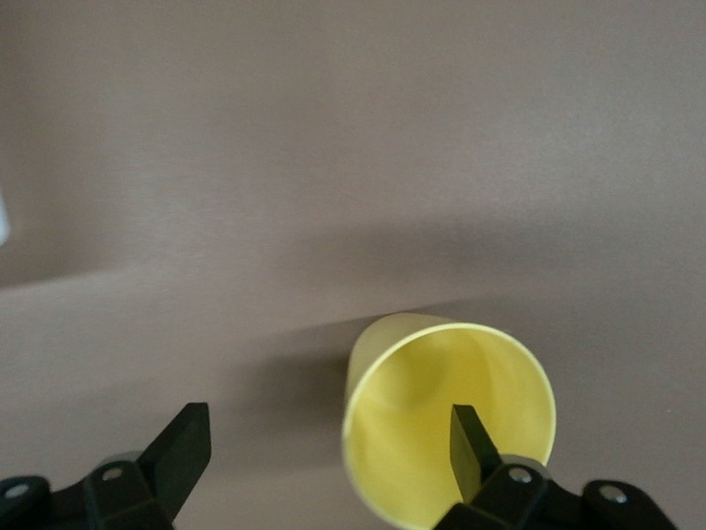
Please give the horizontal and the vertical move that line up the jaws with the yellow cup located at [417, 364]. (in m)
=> right: 0.043 m, up: 0.005 m
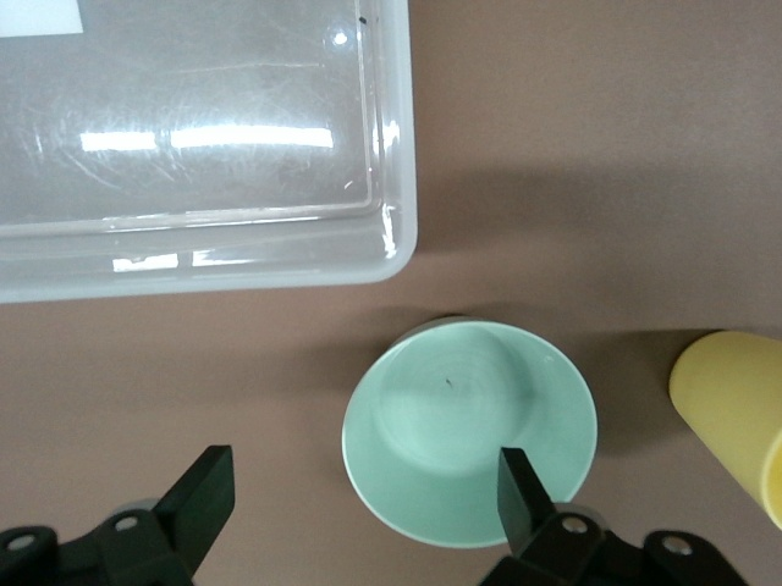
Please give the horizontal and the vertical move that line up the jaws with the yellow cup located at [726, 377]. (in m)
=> right: 0.167 m, up: 0.019 m
